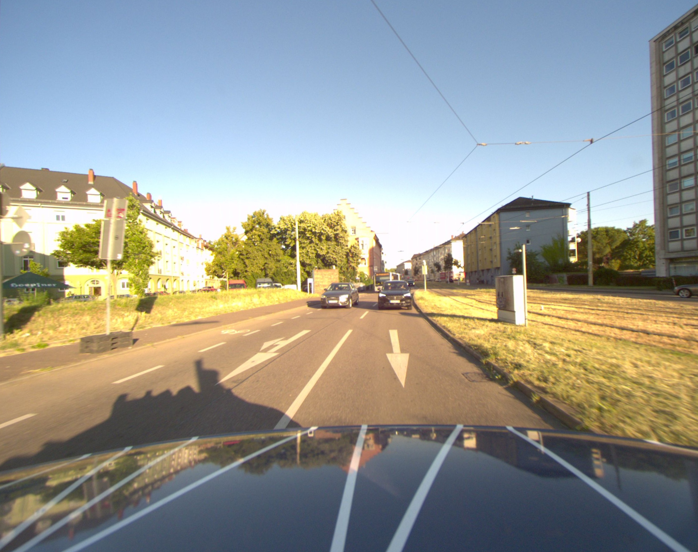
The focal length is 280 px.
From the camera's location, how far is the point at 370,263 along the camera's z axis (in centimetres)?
6436

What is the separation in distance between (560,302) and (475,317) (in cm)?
1048

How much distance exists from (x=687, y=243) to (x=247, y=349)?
4907 centimetres

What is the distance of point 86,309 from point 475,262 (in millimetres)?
79559

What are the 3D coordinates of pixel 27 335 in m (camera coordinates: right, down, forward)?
(-8.25, 1.55, 7.76)

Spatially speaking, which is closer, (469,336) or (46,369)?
(46,369)

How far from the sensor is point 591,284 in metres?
32.4

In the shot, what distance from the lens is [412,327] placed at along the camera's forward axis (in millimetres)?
10362

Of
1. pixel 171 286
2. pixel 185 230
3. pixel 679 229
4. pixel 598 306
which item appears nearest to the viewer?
pixel 598 306

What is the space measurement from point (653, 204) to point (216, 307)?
5203 cm

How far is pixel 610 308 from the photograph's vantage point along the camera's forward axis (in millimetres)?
14347

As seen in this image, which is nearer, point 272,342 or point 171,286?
point 272,342

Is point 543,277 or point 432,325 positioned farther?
point 543,277

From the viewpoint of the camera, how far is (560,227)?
53.4 meters

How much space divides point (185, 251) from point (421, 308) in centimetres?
6285

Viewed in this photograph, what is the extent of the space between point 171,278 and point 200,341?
5600 cm

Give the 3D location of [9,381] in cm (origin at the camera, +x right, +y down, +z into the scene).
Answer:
(-571, 178, 507)

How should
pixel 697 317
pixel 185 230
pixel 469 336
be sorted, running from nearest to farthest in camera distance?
pixel 469 336, pixel 697 317, pixel 185 230

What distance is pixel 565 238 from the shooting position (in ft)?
175

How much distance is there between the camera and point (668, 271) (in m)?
33.4

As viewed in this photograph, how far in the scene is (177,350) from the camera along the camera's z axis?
7.42 metres

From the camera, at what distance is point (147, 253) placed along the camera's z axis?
16.2 m

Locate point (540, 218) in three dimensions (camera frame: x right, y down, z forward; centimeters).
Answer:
(3831, -1143, 5425)
